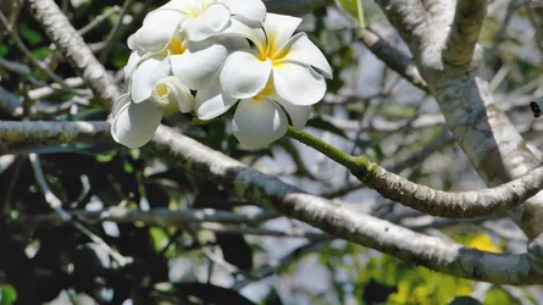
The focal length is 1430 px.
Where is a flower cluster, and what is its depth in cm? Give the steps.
Pixel: (219, 68)
Endpoints: (126, 73), (328, 64)
Apparent size = √((328 − 126)² + (73 − 64)²) = 202 px
Real size ≈ 13.1 cm
Depth = focal length × real size / apparent size = 1430 × 13.1 / 202 = 92.7 cm
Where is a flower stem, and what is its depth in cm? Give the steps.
Pixel: (333, 153)
Endpoints: (287, 128), (371, 171)
Apparent size = √((371 − 287)² + (171 − 128)²) = 94 px
Real size ≈ 6.0 cm
Depth = focal length × real size / apparent size = 1430 × 6.0 / 94 = 91.3 cm
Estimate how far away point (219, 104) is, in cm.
91.2
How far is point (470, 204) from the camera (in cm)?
99.2
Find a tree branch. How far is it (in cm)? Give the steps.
Pixel: (393, 59)
Endpoints: (360, 29), (428, 89)
Apparent size = √((428 − 360)² + (89 − 29)²) = 91 px
Real size ≈ 8.8 cm
Depth = focal length × real size / apparent size = 1430 × 8.8 / 91 = 138.3 cm
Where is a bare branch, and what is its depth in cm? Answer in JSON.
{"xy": [344, 215], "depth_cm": 120.5}
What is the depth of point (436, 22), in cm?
124.7
